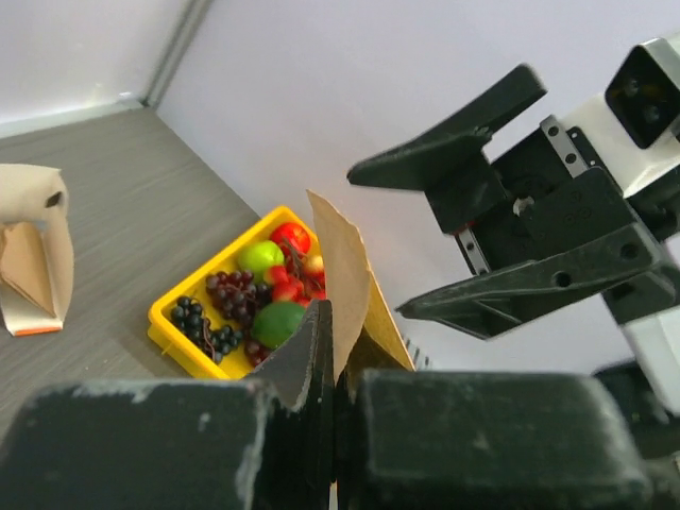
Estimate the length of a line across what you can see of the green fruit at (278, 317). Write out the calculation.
Actual span ≈ 7.0 cm
Endpoints: (262, 343), (289, 302)
Span in pixels = √((289 − 262)² + (343 − 302)²) = 49 px
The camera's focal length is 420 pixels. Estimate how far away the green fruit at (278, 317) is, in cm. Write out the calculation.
Distance = focal length × actual span / span in pixels = 420 × 7.0 / 49 = 60.0 cm
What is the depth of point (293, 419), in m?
0.044
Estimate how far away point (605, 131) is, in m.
0.231
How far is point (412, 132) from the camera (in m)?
0.713
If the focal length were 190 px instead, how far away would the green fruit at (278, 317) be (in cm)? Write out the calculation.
Distance = focal length × actual span / span in pixels = 190 × 7.0 / 49 = 27.1 cm
